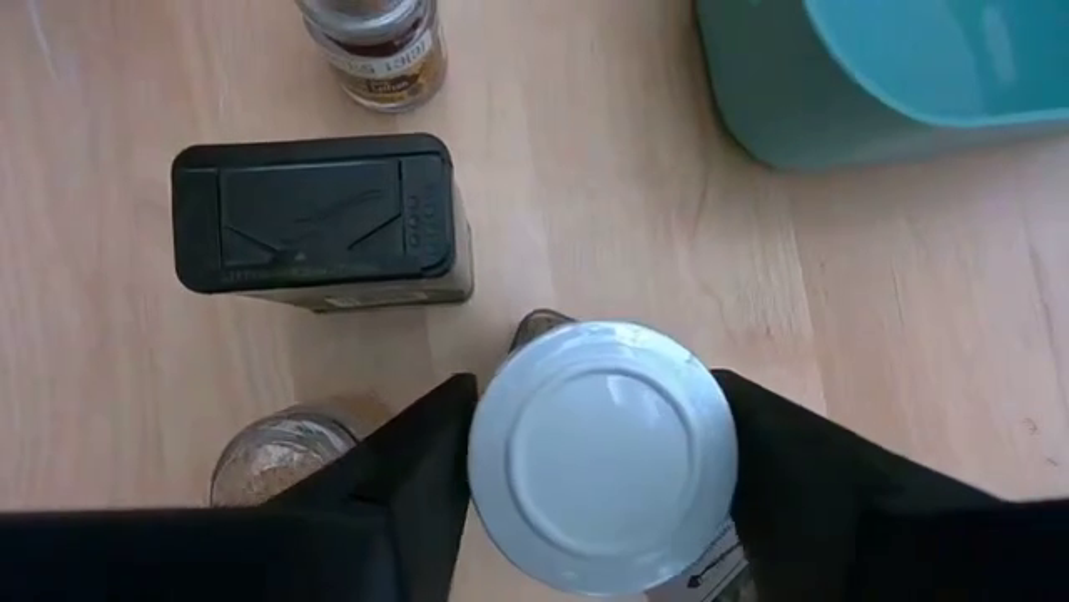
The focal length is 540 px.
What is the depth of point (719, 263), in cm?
19.7
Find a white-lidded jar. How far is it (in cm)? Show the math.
Location: (603, 452)
Opposite edges: (468, 459), (737, 459)
Size in the image = 737 - 468 = 269 px
True size ~ 4.3 cm
Distance from the camera = focal length * true size / size in the image = 540 * 4.3 / 269 = 8.6 cm
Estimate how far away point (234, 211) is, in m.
0.107
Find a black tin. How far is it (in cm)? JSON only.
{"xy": [321, 221], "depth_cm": 10.8}
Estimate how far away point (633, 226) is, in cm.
19.6
